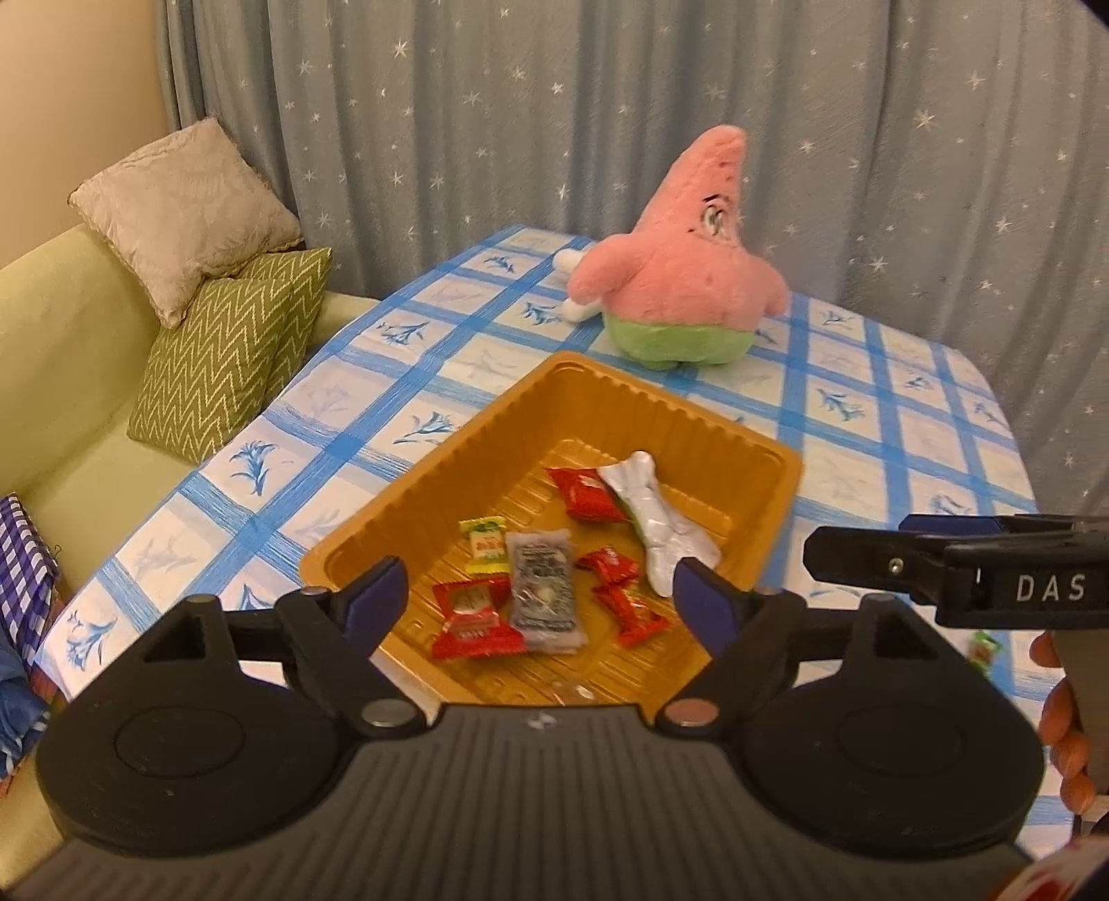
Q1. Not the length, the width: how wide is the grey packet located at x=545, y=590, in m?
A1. 0.038 m.

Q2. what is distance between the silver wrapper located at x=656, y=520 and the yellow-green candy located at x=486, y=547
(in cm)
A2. 11.6 cm.

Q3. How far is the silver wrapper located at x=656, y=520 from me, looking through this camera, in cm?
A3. 34.4 cm.

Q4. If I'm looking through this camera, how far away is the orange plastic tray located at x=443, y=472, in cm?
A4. 32.8 cm.

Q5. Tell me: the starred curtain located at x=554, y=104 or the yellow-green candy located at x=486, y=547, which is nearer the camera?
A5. The yellow-green candy.

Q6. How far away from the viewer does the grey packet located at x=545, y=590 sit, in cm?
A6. 30.3 cm.

